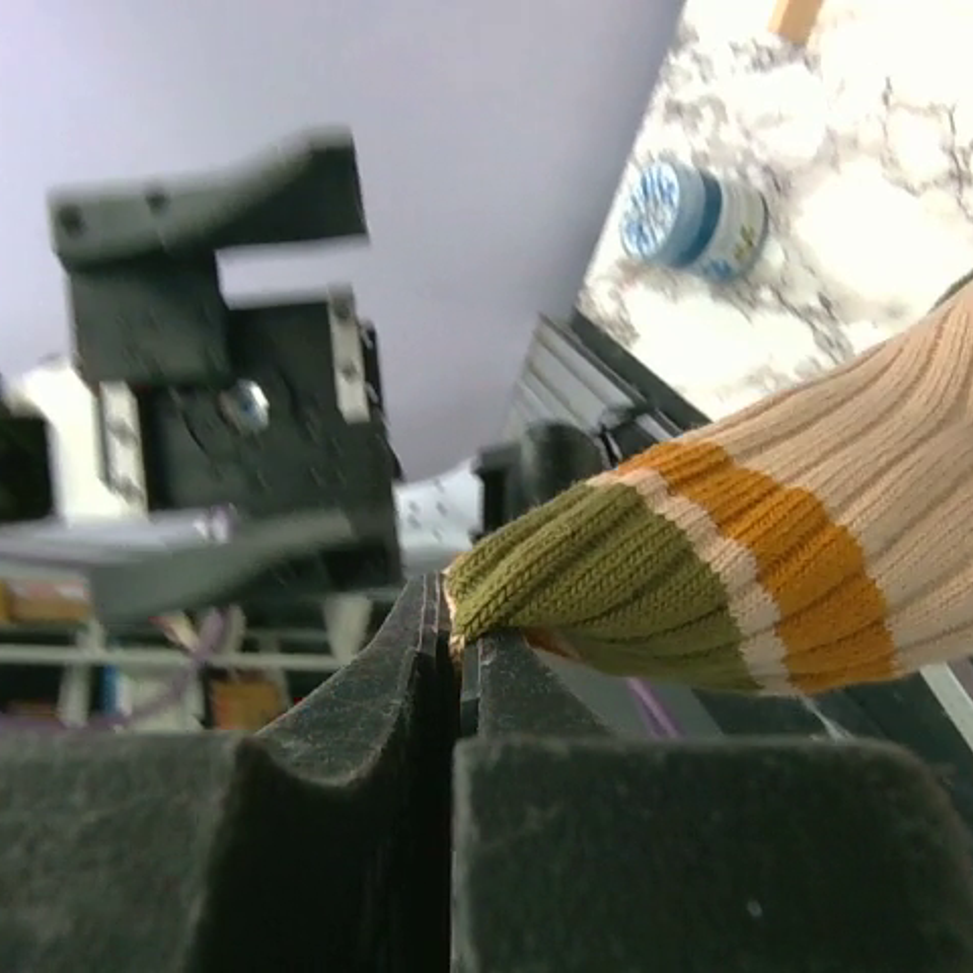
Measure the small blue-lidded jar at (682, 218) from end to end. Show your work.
True span: about 8.9 cm
Edges: (630, 201), (760, 245)
Apparent span = sqrt((760 - 630)^2 + (245 - 201)^2) = 137 px
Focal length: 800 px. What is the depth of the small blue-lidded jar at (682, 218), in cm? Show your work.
Depth = focal length * true span / apparent span = 800 * 8.9 / 137 = 52.0 cm
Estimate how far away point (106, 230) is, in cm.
24.4
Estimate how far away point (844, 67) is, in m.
0.462
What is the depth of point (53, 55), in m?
0.547
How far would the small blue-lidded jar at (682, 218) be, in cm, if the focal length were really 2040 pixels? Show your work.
Depth = focal length * true span / apparent span = 2040 * 8.9 / 137 = 132.5 cm
